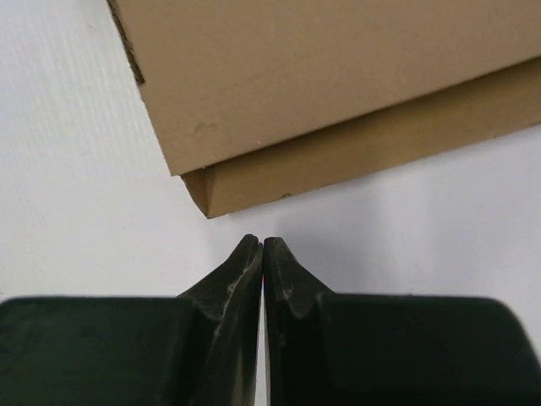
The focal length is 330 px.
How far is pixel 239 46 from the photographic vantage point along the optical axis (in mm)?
126

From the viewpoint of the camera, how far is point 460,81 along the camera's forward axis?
0.379ft

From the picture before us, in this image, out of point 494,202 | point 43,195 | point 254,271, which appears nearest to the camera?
point 254,271

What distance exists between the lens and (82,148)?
7.32 inches

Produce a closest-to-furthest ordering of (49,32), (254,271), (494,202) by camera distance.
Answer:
(254,271) < (494,202) < (49,32)

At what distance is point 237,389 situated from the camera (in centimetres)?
6.5

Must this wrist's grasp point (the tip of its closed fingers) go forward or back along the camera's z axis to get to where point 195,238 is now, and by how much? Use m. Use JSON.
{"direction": "forward", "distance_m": 0.036}

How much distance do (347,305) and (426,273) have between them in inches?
5.94

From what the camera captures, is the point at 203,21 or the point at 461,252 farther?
the point at 461,252

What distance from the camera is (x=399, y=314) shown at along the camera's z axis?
1.30 inches

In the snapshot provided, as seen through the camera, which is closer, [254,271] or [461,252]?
[254,271]

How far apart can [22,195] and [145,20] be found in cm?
14.3

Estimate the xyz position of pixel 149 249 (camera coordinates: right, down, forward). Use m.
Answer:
(-0.069, 0.029, 0.193)

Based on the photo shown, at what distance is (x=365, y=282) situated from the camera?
6.76 inches

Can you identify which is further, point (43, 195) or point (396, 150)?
point (43, 195)

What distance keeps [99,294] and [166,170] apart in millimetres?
97

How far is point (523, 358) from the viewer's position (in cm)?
3.1

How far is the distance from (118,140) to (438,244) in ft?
0.570

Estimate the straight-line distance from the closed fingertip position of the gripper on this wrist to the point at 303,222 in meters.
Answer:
0.030

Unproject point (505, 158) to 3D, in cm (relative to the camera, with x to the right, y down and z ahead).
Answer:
(10.5, -1.8, 14.5)

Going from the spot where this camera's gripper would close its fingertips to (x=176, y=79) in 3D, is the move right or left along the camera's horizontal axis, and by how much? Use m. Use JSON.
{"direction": "left", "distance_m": 0.035}

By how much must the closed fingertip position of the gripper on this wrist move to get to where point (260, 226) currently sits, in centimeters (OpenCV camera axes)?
(-0.2, -0.5, 2.6)

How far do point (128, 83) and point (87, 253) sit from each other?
106mm

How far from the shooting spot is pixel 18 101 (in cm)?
18.7

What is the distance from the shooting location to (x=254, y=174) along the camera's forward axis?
16.0cm

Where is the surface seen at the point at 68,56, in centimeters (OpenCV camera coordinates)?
(-10.7, -7.7, 17.5)

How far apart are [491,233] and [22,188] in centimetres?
26.1
